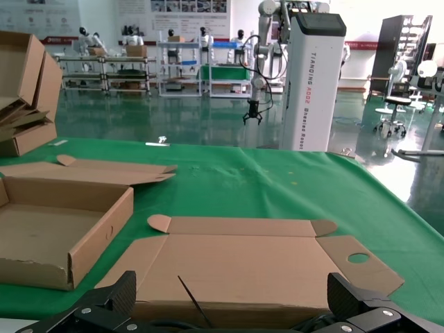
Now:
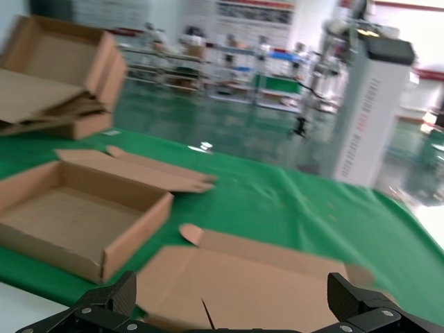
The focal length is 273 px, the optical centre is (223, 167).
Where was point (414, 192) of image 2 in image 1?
[366, 154]
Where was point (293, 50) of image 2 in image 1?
[235, 38]
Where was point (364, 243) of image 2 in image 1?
[325, 199]
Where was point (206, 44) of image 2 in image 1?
[147, 43]
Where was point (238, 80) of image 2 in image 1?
[187, 74]
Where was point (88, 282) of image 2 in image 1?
[55, 290]
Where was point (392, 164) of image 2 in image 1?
[343, 132]
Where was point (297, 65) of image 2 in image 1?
[241, 52]
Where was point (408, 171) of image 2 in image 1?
[358, 136]
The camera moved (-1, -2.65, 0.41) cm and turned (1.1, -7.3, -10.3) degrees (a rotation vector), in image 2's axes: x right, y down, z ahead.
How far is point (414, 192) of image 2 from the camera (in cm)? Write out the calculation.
Match in image 1: (366, 154)
Lens distortion: small
Without the rotation = (366, 154) rotated by (-1.1, 7.3, 10.3) degrees = (413, 190)
Shift in y = 190 - 192 = -2 px, too small to triangulate
Estimated depth ≈ 269.4 cm
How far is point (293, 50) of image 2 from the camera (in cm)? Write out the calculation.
Match in image 1: (235, 38)
Lens distortion: small
Without the rotation = (235, 38) rotated by (-1.1, 7.3, 10.3) degrees = (293, 49)
Shift in y = 49 - 50 = -1 px, too small to triangulate
Estimated depth ≈ 564.5 cm
